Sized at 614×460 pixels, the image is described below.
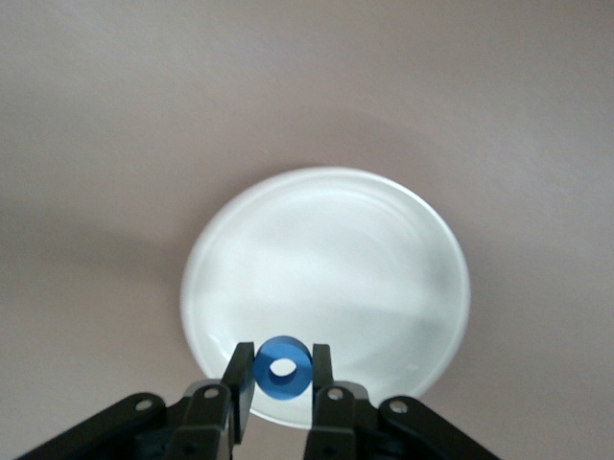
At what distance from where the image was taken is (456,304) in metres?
0.266

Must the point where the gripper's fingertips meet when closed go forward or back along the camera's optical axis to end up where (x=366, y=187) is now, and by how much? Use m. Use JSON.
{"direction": "forward", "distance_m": 0.083}

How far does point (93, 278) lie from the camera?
269mm

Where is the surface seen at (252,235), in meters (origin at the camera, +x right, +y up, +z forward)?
(-0.039, -0.003, 0.259)

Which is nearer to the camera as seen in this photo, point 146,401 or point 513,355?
point 146,401

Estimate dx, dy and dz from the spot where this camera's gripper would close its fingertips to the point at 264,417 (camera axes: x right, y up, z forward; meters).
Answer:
(-0.023, -0.081, 0.116)

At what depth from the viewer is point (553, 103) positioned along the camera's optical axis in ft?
0.838

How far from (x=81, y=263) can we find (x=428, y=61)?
27.9 centimetres

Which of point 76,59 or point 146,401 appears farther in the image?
point 76,59

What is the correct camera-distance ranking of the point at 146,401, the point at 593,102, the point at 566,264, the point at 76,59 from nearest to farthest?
the point at 146,401, the point at 76,59, the point at 593,102, the point at 566,264

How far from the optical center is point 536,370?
30.9cm

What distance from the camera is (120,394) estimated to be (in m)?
0.294

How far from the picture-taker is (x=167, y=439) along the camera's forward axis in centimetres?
10.5

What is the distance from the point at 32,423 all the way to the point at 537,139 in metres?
0.444

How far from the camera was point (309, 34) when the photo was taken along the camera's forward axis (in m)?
0.236

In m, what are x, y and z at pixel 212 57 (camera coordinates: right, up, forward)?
(-0.062, 0.112, 0.236)

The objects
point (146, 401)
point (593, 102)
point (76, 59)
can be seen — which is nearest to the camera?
point (146, 401)

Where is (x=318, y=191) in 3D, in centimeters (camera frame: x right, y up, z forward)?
(0.6, 2.7, 25.0)

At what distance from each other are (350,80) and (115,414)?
222 mm

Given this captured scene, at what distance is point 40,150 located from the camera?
0.802 ft

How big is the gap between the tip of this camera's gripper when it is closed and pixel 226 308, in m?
0.119

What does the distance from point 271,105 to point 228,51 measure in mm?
43

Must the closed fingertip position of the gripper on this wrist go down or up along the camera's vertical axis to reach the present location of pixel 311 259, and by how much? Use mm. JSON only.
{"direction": "up", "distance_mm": 40}

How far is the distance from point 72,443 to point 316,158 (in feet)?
0.665

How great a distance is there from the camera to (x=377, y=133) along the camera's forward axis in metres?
0.254

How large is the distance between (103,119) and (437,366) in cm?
29.2
